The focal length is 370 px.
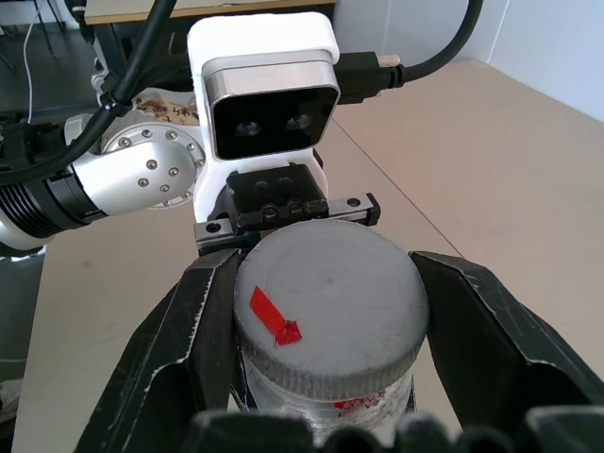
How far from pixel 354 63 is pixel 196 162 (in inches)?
4.30

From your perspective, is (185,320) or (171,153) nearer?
(185,320)

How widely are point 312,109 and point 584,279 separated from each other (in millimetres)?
376

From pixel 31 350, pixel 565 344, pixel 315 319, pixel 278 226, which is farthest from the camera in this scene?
pixel 31 350

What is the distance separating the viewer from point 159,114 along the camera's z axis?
19.3cm

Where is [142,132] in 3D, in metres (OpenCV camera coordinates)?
(-0.081, -0.048, 0.190)

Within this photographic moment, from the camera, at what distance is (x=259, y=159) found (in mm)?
152

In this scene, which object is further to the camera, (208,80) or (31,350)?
(31,350)

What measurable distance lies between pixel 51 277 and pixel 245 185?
30.3cm

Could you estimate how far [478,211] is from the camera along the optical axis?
1.435 ft

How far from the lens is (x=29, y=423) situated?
0.853 feet

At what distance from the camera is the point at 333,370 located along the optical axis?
0.077 m

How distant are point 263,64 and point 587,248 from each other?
0.432 m

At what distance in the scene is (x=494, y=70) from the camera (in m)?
0.782

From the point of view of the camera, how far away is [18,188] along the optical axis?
0.620 ft

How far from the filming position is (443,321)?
0.085 metres

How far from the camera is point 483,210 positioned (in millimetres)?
439

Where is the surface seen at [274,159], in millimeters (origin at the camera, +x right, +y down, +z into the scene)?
(-11, -28, 156)

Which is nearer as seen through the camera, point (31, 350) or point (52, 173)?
point (52, 173)

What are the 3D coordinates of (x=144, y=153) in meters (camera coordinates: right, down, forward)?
(-0.081, -0.038, 0.193)

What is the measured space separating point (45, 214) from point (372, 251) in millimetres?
187

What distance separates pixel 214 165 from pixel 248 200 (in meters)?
0.024

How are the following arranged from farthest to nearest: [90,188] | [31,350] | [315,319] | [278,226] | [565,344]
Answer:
[31,350] > [90,188] > [278,226] > [315,319] > [565,344]
